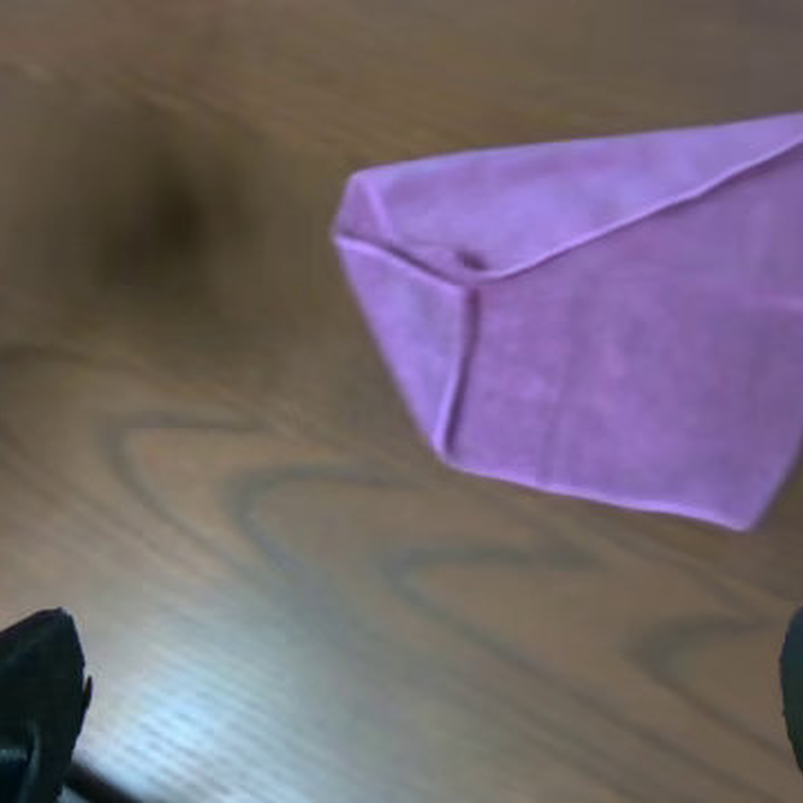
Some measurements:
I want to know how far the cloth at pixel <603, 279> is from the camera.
about 423 mm
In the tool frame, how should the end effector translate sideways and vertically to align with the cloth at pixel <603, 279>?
104 mm right, then 42 mm down
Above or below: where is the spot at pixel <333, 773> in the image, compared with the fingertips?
below
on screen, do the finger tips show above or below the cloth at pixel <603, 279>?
below
